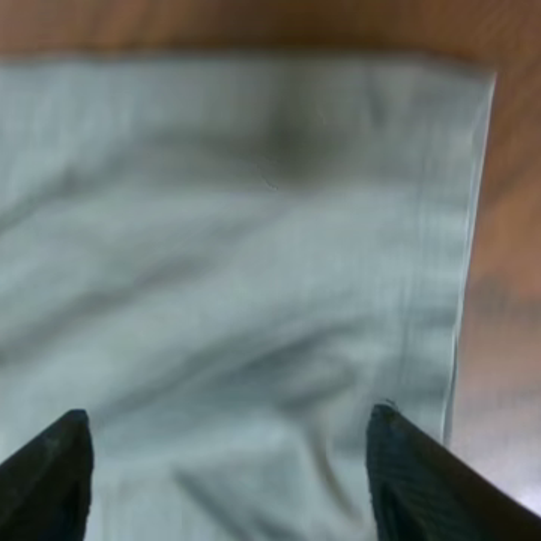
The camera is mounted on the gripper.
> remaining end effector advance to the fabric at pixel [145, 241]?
Something like 0.163 meters.
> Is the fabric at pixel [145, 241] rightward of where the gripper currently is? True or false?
False.
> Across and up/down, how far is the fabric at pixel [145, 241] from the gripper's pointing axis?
The gripper should go 0.043 meters to the left and 0.021 meters down.
